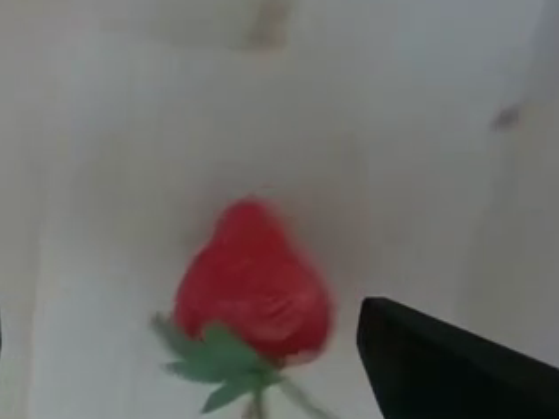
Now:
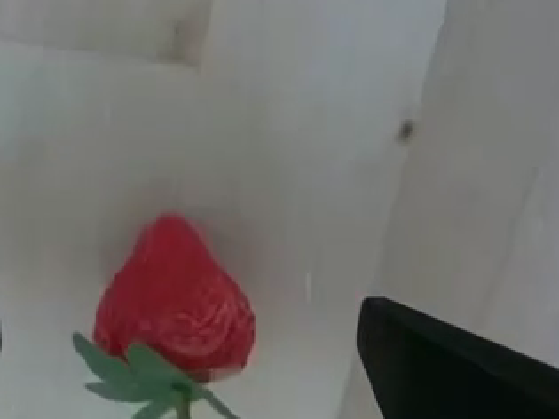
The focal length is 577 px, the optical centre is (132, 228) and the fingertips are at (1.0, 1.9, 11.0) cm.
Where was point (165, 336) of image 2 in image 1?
[241, 320]
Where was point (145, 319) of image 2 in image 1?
[221, 303]
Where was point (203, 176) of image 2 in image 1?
[283, 162]
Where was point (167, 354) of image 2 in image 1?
[242, 337]
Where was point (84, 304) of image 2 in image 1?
[166, 285]
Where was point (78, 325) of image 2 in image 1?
[160, 305]
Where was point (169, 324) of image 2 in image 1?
[244, 308]
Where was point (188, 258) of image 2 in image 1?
[264, 244]
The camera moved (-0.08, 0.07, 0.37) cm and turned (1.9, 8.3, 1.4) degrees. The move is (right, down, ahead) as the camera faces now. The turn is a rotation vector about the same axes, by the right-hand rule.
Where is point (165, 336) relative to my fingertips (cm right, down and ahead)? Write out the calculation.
In image 1: (241, 320)
Lens distortion: small
Corrected for the turn = (241, 320) rotated by (-1.9, -8.3, -1.4) degrees = (159, 336)
Parallax in x = 159 - 165 = -6 px, too small to triangulate
Depth ~ 10.0 cm
Right of the camera = (x - centre x) * depth / focal length = (165 - 132) * 10.0 / 577 = 0.6 cm
Down from the camera = (y - centre y) * depth / focal length = (336 - 228) * 10.0 / 577 = 1.9 cm
Offset = (right, down, depth) - fingertips = (0.6, 1.9, 10.0) - (1.0, 1.9, 11.0) = (-0.4, 0.0, -1.0) cm
Between the fingers? yes
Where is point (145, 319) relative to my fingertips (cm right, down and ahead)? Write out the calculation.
In image 1: (221, 303)
Lens distortion: small
Corrected for the turn = (221, 303) rotated by (-1.9, -8.3, -1.4) degrees = (139, 320)
Parallax in x = 139 - 145 = -6 px, too small to triangulate
Depth ~ 10.2 cm
Right of the camera = (x - centre x) * depth / focal length = (145 - 132) * 10.2 / 577 = 0.2 cm
Down from the camera = (y - centre y) * depth / focal length = (319 - 228) * 10.2 / 577 = 1.6 cm
Offset = (right, down, depth) - fingertips = (0.2, 1.6, 10.2) - (1.0, 1.9, 11.0) = (-0.8, -0.3, -0.8) cm
Between the fingers? yes
